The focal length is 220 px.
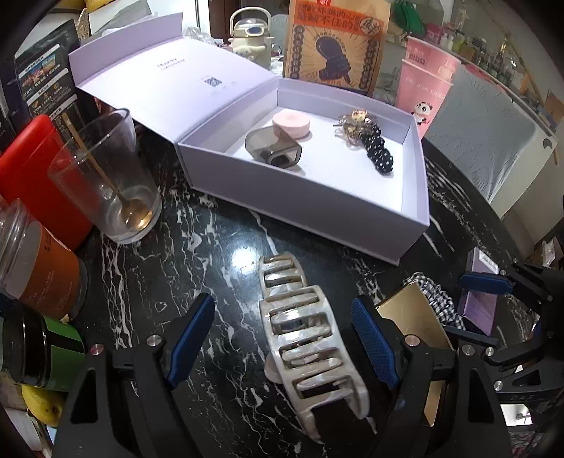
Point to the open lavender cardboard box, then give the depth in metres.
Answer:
(306, 211), 0.172 metres

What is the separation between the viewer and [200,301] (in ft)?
0.33

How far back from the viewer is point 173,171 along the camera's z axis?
0.23 meters

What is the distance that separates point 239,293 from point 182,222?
0.09m

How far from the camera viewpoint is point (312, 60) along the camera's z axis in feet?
0.81

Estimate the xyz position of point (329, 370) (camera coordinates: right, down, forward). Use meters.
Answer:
(0.020, 0.056, 0.077)

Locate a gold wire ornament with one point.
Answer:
(356, 127)

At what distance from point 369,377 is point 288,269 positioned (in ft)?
0.34

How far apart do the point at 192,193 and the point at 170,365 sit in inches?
7.26

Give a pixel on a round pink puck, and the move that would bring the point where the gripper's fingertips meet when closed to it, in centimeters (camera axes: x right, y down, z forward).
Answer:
(290, 123), offset (1.3, -17.9, 11.5)

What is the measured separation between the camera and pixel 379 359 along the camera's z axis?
0.239 ft

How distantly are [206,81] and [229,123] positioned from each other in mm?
71

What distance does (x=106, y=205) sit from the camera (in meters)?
0.13

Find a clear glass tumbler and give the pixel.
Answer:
[102, 169]

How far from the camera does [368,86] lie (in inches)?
10.68

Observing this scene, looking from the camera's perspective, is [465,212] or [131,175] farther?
[465,212]

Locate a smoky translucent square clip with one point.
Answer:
[273,150]

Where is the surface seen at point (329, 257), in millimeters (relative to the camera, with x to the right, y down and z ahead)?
(41, 16, 178)

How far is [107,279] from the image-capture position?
0.512ft

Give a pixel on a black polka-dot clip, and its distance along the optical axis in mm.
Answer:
(379,153), 231 mm

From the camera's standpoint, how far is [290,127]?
0.24 metres

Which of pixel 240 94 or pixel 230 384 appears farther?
pixel 240 94

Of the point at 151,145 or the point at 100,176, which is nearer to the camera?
the point at 100,176
